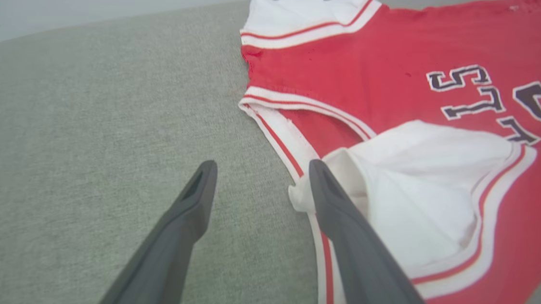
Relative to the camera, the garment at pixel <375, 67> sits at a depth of 21.1 centimetres.
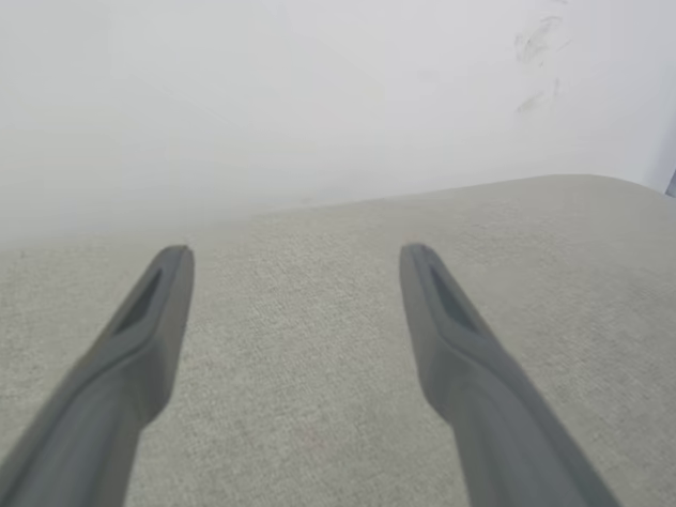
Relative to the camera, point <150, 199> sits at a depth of 54.3 centimetres.
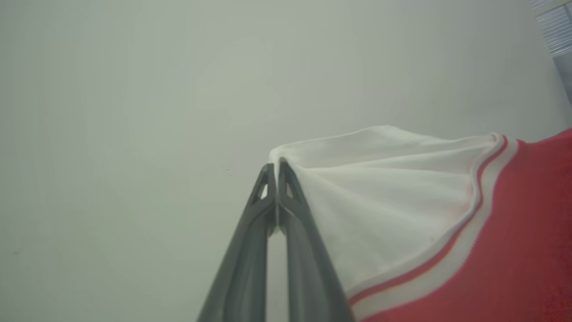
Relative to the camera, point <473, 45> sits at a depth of 42.5 centimetres.
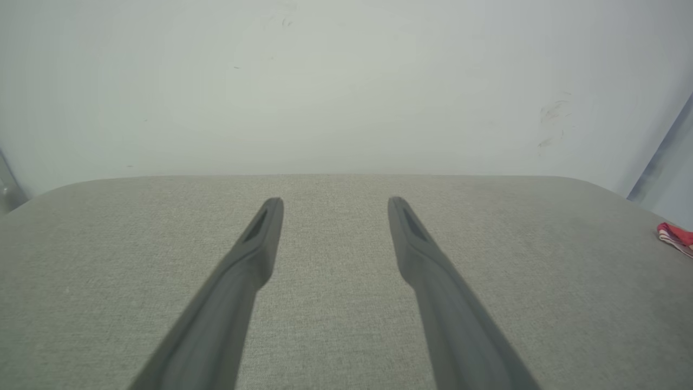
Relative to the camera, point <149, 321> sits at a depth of 20.9 centimetres.
